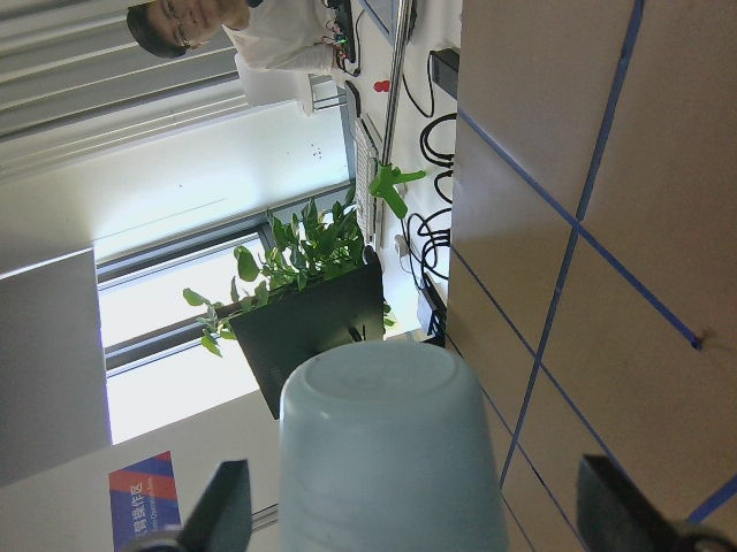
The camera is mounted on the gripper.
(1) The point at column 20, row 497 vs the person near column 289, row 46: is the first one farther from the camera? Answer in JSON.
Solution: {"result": true}
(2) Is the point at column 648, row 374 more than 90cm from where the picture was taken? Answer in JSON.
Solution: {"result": false}
